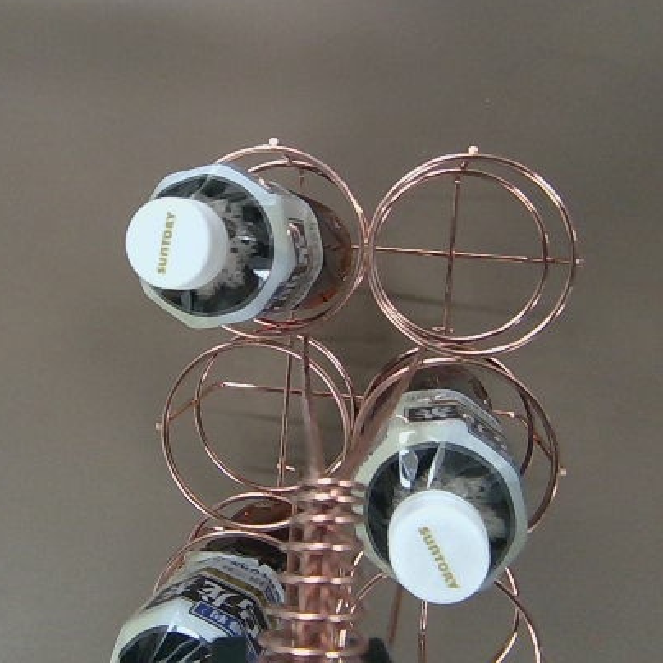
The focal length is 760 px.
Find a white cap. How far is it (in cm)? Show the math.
Position in the image: (438, 539)
Endpoints: (389, 546), (488, 546)
Size in the image = 488 - 389 = 99 px
True size ≈ 3.2 cm
Depth = focal length * true size / size in the image = 760 * 3.2 / 99 = 24.6 cm
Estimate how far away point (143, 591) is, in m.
0.51
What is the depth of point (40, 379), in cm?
51.1
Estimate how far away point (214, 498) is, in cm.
50.2
